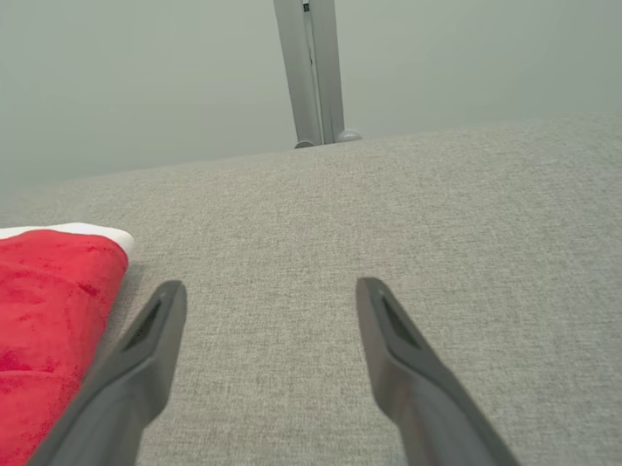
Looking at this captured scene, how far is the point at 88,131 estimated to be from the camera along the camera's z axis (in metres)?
0.670

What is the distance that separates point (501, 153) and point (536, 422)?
205mm

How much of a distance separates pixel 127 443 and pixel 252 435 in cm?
10.3

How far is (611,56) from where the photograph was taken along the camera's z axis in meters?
0.588

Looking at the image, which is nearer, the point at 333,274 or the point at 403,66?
the point at 333,274

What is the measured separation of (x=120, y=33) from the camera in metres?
0.583

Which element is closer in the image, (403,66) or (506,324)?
(506,324)

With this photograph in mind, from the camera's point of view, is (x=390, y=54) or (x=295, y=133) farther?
(x=295, y=133)

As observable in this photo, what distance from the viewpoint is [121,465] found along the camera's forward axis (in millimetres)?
64

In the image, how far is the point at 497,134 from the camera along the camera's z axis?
34.3 cm

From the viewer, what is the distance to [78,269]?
7.66 inches

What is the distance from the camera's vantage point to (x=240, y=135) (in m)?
0.671

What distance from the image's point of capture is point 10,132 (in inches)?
26.56

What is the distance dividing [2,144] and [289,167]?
2.053 feet

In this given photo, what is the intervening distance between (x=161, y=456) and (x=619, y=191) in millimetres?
271

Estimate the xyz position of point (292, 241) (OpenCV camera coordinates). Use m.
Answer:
(-0.011, 0.005, 0.253)

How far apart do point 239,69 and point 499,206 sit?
463mm

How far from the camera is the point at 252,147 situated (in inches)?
26.83

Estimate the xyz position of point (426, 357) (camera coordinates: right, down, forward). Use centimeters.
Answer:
(2.2, 2.4, 8.4)

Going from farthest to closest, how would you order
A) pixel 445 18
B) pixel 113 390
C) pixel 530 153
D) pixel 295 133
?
pixel 295 133, pixel 445 18, pixel 530 153, pixel 113 390

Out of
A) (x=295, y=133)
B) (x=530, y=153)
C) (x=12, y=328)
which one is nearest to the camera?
(x=12, y=328)

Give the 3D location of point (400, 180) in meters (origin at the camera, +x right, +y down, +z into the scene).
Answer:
(0.059, -0.035, 0.299)
